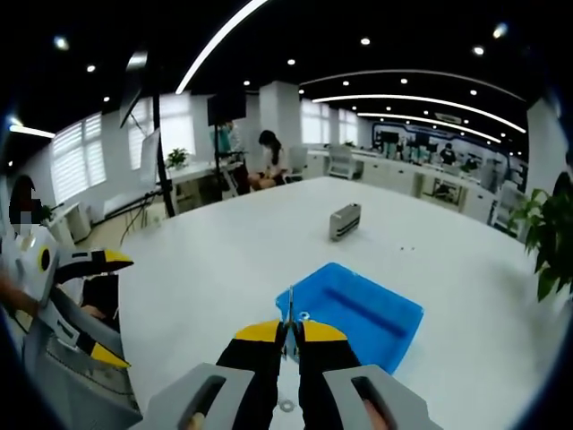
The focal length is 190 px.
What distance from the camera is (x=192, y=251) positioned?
425 millimetres

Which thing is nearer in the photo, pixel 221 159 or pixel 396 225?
pixel 396 225

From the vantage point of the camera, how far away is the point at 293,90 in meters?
3.566

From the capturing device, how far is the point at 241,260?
39.6 centimetres

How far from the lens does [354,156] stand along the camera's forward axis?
9.514 feet

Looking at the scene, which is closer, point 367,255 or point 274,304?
point 274,304

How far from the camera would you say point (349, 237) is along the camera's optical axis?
47.0 centimetres

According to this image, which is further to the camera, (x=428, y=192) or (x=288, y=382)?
(x=428, y=192)

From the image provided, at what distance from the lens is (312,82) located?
3.782 metres

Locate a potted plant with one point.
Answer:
(551, 236)

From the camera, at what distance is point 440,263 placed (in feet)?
1.123

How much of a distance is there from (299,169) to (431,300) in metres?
2.334

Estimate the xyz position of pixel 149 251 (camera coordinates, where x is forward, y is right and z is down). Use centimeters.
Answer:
(41.9, -38.4, 5.9)

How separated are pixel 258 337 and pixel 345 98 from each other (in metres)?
5.864

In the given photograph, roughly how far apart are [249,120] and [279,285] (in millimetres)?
4971

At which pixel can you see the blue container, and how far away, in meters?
(359, 313), 0.255 meters

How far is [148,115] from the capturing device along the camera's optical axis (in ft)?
8.880

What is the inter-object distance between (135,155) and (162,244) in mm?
4175

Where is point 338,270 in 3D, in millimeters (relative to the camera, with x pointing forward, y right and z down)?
(285, 78, 63)
